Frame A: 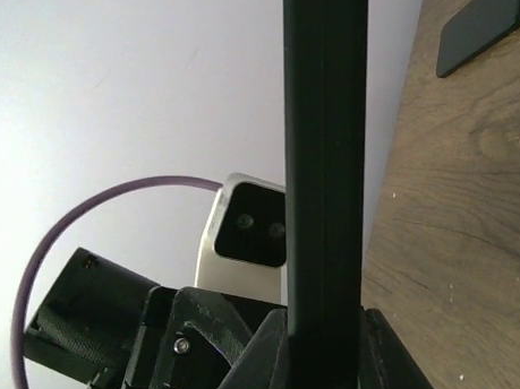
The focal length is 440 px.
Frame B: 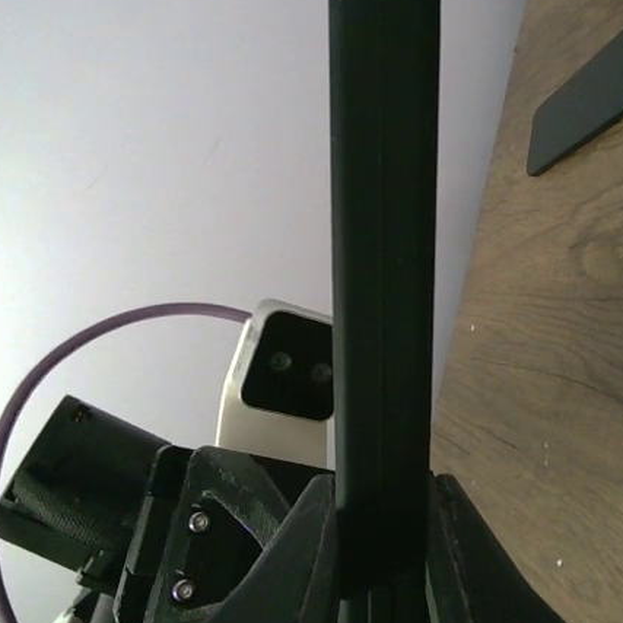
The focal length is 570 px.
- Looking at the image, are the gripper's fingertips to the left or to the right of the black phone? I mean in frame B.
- Left
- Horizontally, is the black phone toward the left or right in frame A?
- Right
